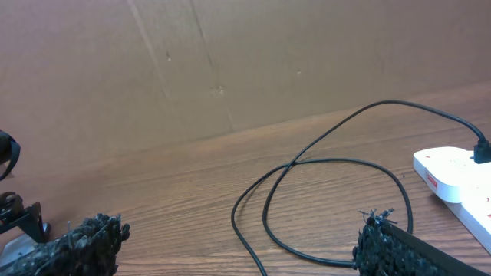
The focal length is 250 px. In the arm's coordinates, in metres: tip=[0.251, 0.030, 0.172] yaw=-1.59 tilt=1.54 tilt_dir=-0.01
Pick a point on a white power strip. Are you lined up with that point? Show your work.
White power strip: pixel (456, 177)
Spot straight below the gripper: below the image
Error right in the image: about 0.194 m
Error up in the image: about 0.148 m
Image right, in the arm's axes = (cos(yaw), sin(yaw)) = (cos(-1.59), sin(-1.59)) = (-0.019, -1.000)
Image up, in the arm's axes = (-sin(yaw), cos(yaw)) = (1.000, -0.019)
Move = error right * image right + error up * image up = 0.194 * (-0.019, -1.000) + 0.148 * (1.000, -0.019) = (0.144, -0.197) m
Target = tip + move = (0.251, 0.030) + (0.144, -0.197) = (0.395, -0.167) m
Distance to move = sqrt(0.144^2 + (-0.197)^2) = 0.244 m
Lined up (within 0.02 m)? 0.244 >= 0.02, so no
